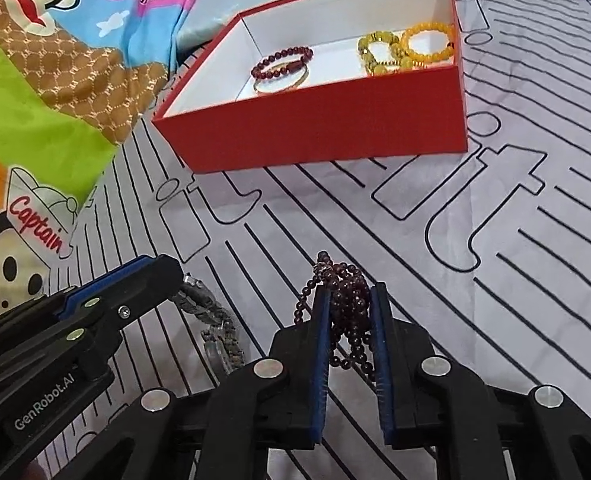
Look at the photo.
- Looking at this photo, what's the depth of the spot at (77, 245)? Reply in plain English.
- Looks like 34.8 centimetres.
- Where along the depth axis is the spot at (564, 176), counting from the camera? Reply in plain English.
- About 16.9 centimetres.
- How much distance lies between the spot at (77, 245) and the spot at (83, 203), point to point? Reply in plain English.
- Close to 7.9 centimetres.
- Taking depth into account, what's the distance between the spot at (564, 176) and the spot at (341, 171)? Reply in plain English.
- It comes to 14.5 centimetres.
